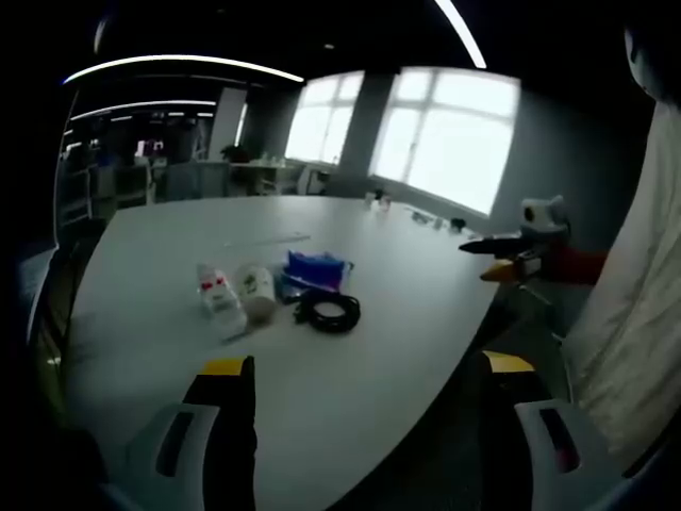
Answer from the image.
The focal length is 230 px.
distance from the blue plastic packet at (317, 270) to the white cylinder at (255, 291) is roughly 174 mm
The camera sees the spot at pixel (246, 284) at a depth of 333 mm.
The spot at pixel (220, 175) sits 1146 mm from the camera.
